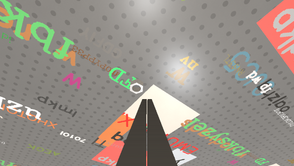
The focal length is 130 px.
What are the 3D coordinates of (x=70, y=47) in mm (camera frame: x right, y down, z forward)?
(-67, -31, 116)

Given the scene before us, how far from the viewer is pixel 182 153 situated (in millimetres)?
231

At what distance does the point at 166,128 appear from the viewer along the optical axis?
0.188 meters

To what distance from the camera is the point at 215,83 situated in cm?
13.8

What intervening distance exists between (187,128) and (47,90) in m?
0.178

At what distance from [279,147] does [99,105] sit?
287 millimetres

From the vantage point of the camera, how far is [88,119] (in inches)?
6.95

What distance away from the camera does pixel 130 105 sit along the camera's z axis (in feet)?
0.526

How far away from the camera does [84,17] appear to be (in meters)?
0.101

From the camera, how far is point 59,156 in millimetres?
242

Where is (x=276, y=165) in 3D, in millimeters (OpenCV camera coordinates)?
(248, 156, 257)

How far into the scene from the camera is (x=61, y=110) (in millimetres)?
167

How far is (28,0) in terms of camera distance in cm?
9.4

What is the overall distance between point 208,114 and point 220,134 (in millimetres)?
52

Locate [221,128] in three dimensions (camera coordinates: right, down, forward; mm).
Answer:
(104, 63, 187)

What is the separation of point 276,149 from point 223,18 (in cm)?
25.3
